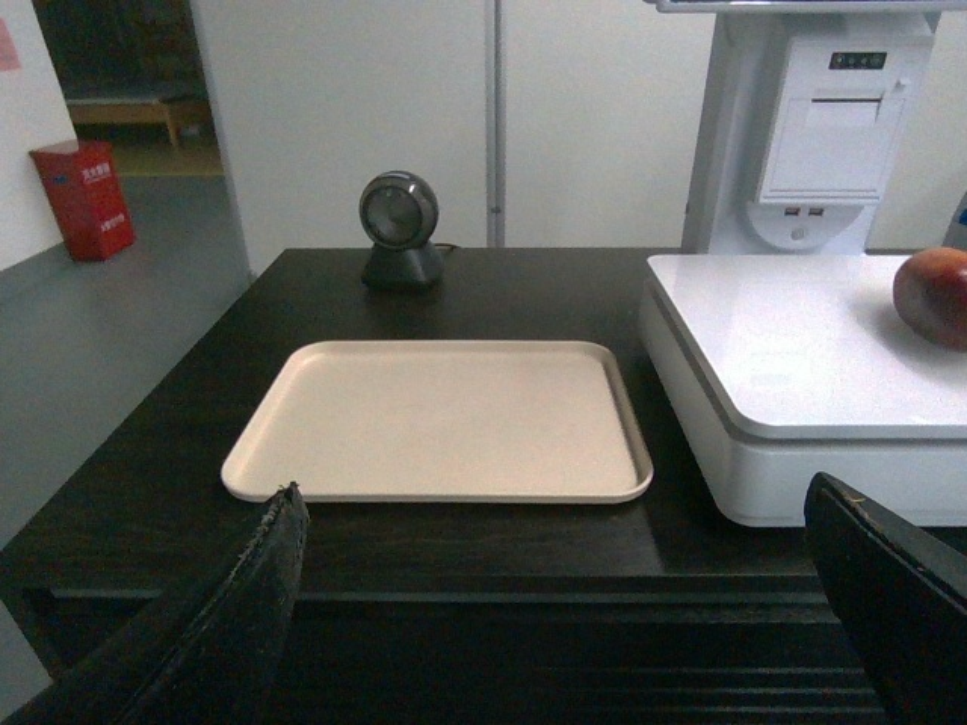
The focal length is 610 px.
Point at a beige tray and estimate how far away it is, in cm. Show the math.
Position in the image: (360, 422)
Opposite edges: (250, 422), (635, 422)
Span in the image = 635 - 250 = 385 px
Actual span: about 30.3 cm
Distance = focal length * actual span / span in the image = 610 * 30.3 / 385 = 48.0 cm
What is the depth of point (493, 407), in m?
0.511
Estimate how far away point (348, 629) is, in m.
0.366
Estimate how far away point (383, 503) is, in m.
0.414
